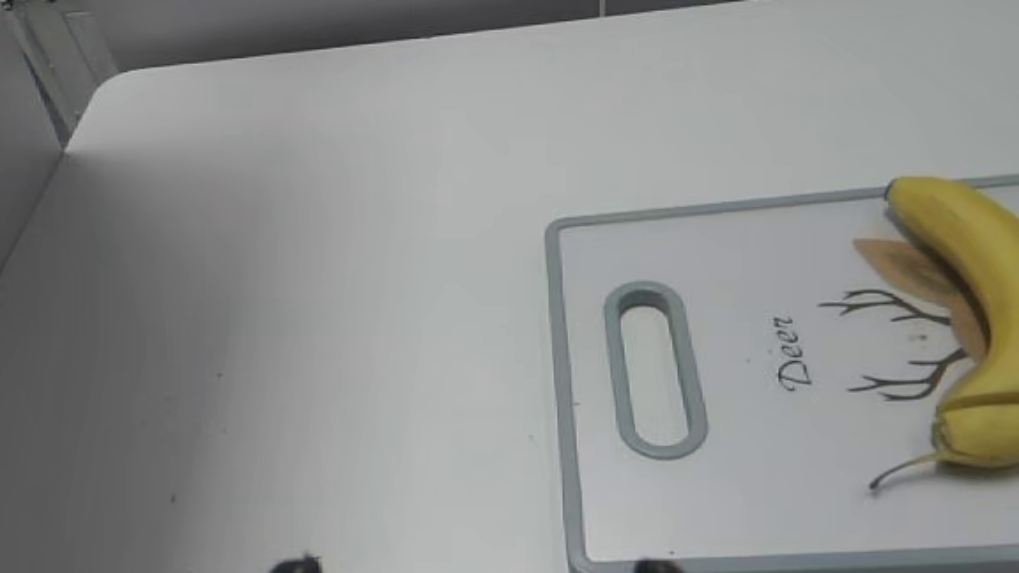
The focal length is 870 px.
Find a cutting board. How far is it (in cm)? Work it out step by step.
Location: (809, 372)
Endpoints: (558, 407), (953, 380)
Size in pixels = sqrt((953 - 558)^2 + (407 - 380)^2) = 396 px
Actual size ≈ 17.4 cm
Depth = focal length * actual size / size in pixels = 870 * 17.4 / 396 = 38.2 cm
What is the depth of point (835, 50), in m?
0.569
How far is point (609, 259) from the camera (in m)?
0.468
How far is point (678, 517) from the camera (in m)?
0.364
